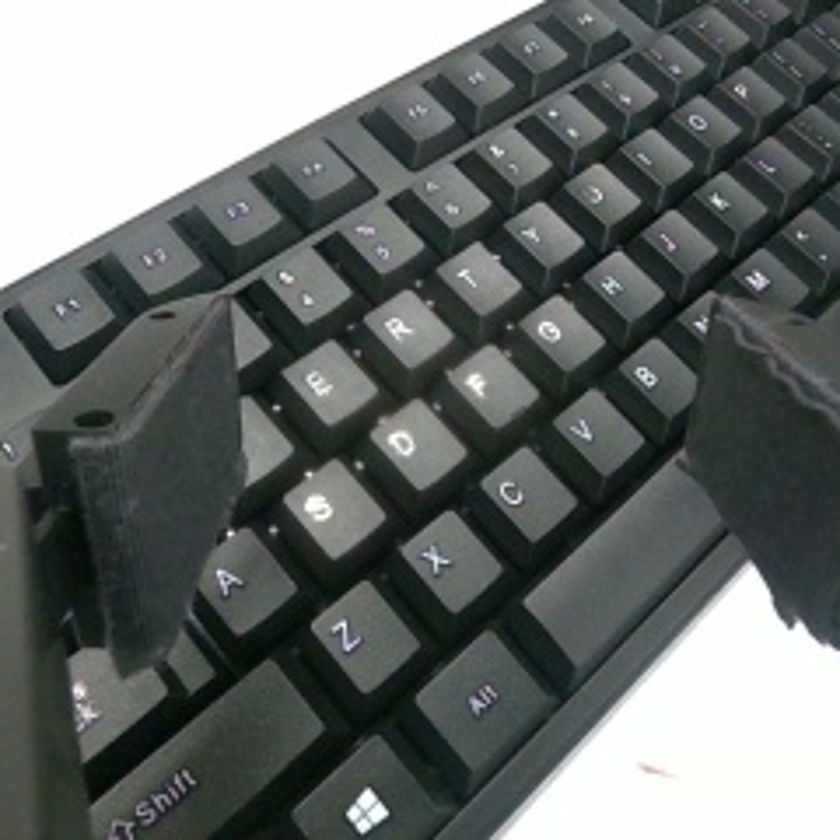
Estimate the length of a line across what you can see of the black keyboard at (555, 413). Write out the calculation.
True span ≈ 12.9 cm
Opposite edges: (382, 89), (674, 636)
Span in pixels = sqrt((674 - 382)^2 + (636 - 89)^2) = 620 px
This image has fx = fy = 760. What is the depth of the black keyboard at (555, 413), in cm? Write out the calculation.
Depth = focal length * true span / span in pixels = 760 * 12.9 / 620 = 15.8 cm
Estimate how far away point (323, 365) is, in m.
0.138
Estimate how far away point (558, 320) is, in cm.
15.0
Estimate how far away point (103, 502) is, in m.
0.075
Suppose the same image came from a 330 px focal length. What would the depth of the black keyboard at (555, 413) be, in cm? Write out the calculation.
Depth = focal length * true span / span in pixels = 330 * 12.9 / 620 = 6.9 cm
